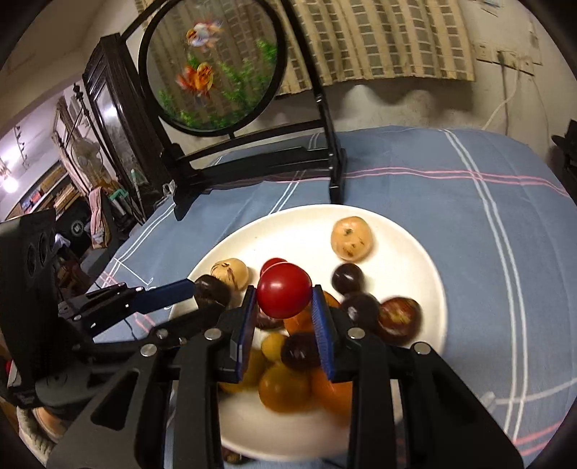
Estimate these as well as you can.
In this image, would the red tomato at column 285, row 287 be right or left of the white oval plate at column 397, row 267? left
Consider the red tomato at column 285, row 287. Is the dark brown fruit at column 401, row 315 to its right or its left in the image? right
Can you tell whether the red tomato at column 285, row 287 is farther from the camera or closer to it than the white oval plate at column 397, row 267? closer
Compared with 0.04 m, is the red tomato at column 285, row 287 narrower? Write 1 for yes and 0 for no. 1
